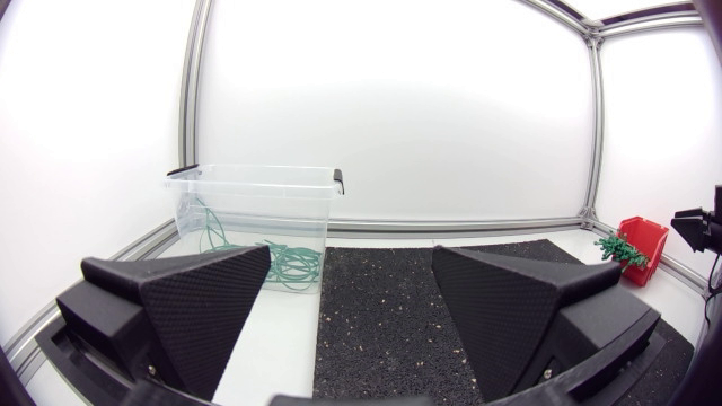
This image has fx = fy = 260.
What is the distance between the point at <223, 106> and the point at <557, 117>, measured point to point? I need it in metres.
Straight line: 1.00 metres.

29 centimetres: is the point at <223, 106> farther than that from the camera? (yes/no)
Yes

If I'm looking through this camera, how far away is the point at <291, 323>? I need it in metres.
The camera is 0.30 metres from the point at <291, 323>.

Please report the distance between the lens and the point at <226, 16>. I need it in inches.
Looks like 21 inches.

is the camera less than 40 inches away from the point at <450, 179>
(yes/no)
Yes

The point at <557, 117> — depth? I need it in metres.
Depth: 0.61 metres.

